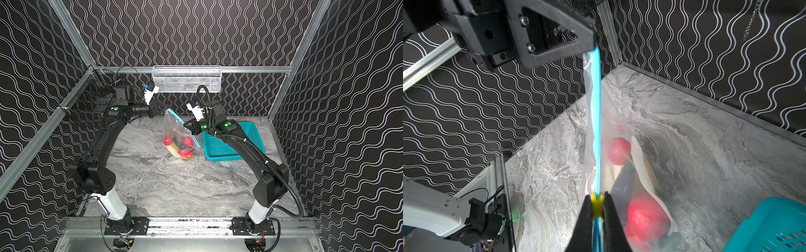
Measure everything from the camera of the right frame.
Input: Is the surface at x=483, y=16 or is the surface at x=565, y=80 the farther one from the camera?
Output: The surface at x=565, y=80.
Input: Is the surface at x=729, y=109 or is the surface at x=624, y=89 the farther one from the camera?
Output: The surface at x=624, y=89.
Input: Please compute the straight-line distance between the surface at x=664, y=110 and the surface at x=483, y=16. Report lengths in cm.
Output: About 48.4 centimeters.
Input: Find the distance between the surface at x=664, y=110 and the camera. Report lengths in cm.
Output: About 47.5 centimeters.
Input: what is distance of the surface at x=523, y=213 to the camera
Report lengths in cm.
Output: About 46.4 centimeters.
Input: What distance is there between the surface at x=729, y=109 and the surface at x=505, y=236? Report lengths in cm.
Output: About 76.2 centimeters.
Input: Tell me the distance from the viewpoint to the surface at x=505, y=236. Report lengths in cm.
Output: About 43.3 centimeters.
